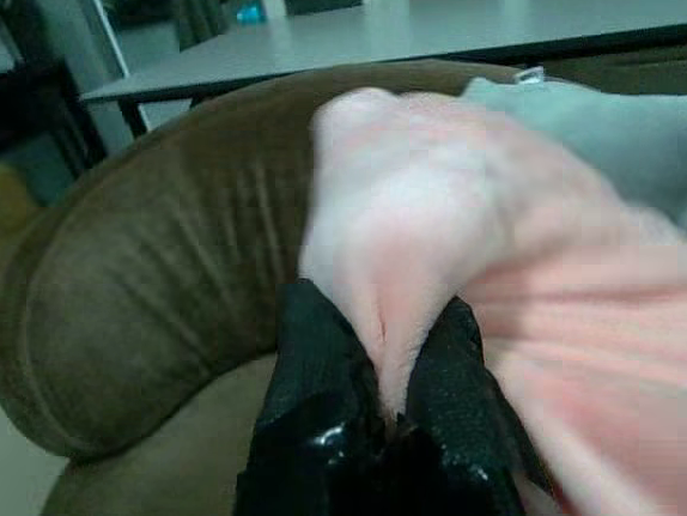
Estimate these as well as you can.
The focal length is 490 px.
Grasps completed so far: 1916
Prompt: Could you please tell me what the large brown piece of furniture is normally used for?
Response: Sitting or relaxing on.

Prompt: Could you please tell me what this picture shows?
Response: A black gripper is pinching a soft pink piece of fabric over a brown sofa, with a table behind it.

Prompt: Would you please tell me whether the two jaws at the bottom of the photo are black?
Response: Yes, they are black.

Prompt: How far away does point x=239, y=335 sit from the point where this was shot in mm?
Response: ~723mm

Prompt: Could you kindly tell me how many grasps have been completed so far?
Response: So far, 1916 grasps have been completed.

